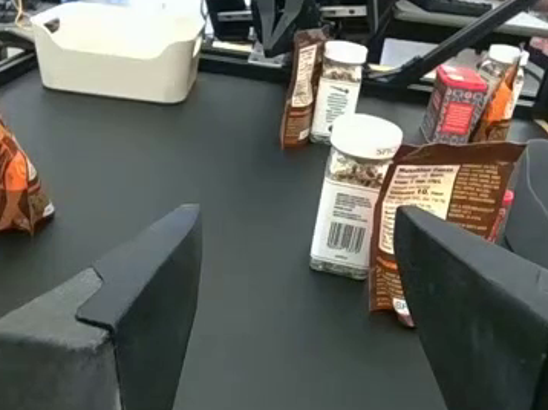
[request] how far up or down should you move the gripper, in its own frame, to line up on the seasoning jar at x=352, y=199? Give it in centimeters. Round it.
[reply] Move 8cm down.
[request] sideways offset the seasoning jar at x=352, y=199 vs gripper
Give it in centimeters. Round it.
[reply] 5cm to the right.
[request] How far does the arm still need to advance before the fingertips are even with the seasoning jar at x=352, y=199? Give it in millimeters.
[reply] About 192mm along the axis.
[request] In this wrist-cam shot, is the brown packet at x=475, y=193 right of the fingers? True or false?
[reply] True.
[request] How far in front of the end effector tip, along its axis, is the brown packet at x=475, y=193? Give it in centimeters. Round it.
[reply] 17cm from the fingertips.
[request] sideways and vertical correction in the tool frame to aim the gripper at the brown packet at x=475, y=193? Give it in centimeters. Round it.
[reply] It's 12cm to the right and 7cm down in the gripper's frame.
